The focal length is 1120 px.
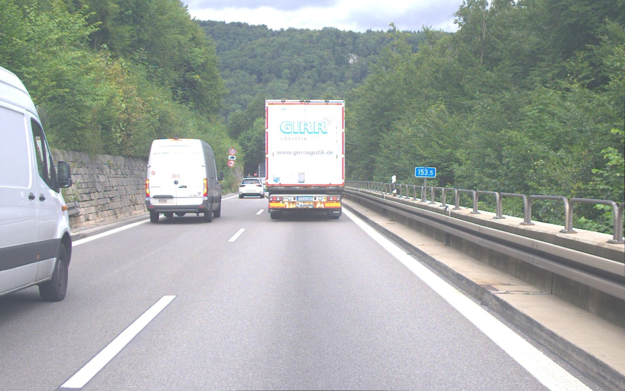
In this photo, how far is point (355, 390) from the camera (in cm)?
797

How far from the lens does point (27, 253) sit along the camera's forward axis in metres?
11.1

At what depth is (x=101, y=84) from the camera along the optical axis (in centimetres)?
3546

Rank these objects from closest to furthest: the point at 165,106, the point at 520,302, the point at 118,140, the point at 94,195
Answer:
the point at 520,302 < the point at 94,195 < the point at 118,140 < the point at 165,106

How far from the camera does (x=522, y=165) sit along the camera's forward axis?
143ft

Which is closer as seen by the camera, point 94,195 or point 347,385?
point 347,385

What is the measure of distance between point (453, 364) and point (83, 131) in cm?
2614

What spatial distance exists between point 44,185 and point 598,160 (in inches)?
872

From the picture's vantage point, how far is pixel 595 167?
31.1m

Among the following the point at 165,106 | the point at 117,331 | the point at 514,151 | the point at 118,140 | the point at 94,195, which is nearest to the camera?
the point at 117,331

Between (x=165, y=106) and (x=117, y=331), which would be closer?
(x=117, y=331)

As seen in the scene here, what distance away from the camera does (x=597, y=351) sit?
29.0 feet

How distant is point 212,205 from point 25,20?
9007 millimetres

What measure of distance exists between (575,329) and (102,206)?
25.9 metres

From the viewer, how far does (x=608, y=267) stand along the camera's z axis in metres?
10.2

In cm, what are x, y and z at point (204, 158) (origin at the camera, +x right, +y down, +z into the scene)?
(-317, -100, 3345)

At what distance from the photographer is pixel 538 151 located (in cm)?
3826

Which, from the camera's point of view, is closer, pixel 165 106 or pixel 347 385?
pixel 347 385

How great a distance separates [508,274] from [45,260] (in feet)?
22.0

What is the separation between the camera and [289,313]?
1218cm

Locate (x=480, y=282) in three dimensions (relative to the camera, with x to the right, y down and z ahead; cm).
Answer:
(222, 117, 1451)

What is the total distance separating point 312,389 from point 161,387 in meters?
1.07

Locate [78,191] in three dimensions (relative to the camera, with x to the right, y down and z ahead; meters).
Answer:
(-6.56, -0.01, 31.61)
